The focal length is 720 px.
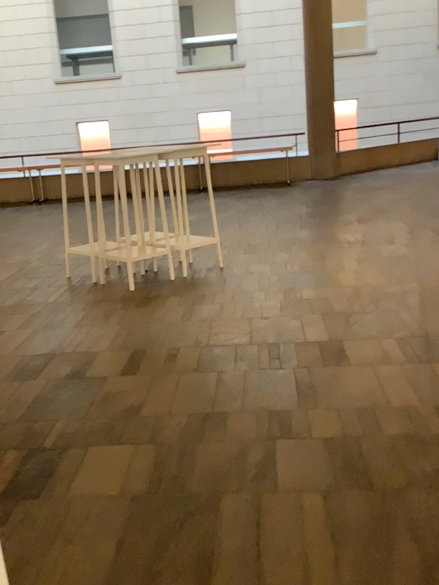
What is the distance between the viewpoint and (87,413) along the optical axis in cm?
374

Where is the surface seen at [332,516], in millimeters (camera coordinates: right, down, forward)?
(407, 810, 2681)

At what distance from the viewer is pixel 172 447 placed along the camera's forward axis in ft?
10.8

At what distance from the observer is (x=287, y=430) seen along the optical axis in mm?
3400

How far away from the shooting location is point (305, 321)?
4997 millimetres

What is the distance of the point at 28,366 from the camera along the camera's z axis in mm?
4493

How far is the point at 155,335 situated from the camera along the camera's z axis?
4.95 metres

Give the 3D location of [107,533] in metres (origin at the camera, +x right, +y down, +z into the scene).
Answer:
(-0.41, 0.87, 2.66)

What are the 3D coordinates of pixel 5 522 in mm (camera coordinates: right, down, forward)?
(-813, 873, 2752)

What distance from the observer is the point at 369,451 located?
3.15m

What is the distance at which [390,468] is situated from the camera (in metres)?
3.00

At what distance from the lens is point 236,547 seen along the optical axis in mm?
2528
